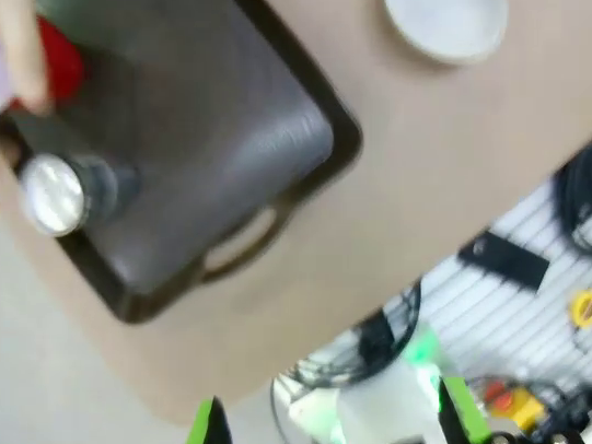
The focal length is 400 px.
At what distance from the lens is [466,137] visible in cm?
34.7

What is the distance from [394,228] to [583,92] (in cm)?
26.5

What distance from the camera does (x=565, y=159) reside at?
345mm

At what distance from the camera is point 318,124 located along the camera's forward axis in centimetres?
34.7

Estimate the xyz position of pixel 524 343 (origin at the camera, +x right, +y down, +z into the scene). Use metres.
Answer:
(0.371, 0.194, 0.548)

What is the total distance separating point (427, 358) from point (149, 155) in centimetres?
46.0

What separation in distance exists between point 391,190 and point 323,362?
254 millimetres

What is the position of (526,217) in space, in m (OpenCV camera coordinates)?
(0.331, -0.011, 0.504)

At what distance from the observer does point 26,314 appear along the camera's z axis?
41.3cm

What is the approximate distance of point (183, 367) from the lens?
36.8cm

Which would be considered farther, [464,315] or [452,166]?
[464,315]

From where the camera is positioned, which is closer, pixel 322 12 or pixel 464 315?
pixel 322 12

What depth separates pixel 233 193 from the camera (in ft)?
1.149

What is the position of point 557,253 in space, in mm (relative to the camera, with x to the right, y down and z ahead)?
(398, 42, 512)

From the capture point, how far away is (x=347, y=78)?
338 mm

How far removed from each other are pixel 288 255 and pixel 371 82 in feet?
0.577

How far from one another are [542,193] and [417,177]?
0.912ft

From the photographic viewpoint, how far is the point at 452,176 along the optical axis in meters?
0.355

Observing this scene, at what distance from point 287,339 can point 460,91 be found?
11.49 inches

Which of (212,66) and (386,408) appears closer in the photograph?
(212,66)

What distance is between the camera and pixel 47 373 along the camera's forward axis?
1.403 feet
